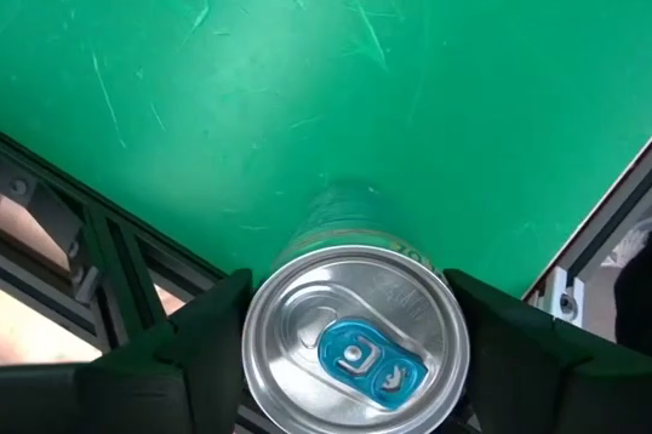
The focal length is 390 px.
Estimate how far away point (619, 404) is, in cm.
5.2
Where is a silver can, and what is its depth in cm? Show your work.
Location: (358, 337)
Edges: (242, 339), (468, 339)
Span in the image = 468 - 242 = 226 px
Physical span ≈ 5.1 cm
Distance from the camera = focal length × physical span / span in the image = 390 × 5.1 / 226 = 8.8 cm
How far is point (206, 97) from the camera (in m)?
0.207
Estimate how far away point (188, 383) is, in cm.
6.4
